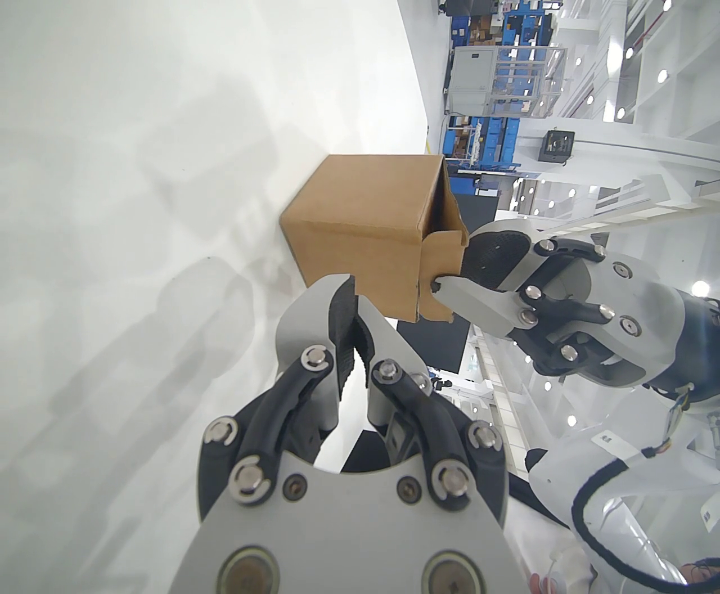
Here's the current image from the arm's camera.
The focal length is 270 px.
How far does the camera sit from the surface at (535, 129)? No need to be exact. About 6426 millimeters
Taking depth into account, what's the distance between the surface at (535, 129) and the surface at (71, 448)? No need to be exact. About 9028 millimeters
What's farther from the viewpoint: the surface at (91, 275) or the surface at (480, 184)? The surface at (480, 184)
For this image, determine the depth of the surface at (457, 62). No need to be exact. About 4841 millimeters
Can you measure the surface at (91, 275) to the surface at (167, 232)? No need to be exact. About 30 millimeters
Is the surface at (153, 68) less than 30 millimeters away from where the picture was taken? No
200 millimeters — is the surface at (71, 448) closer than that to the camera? Yes
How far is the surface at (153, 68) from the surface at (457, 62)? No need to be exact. About 6843 millimeters
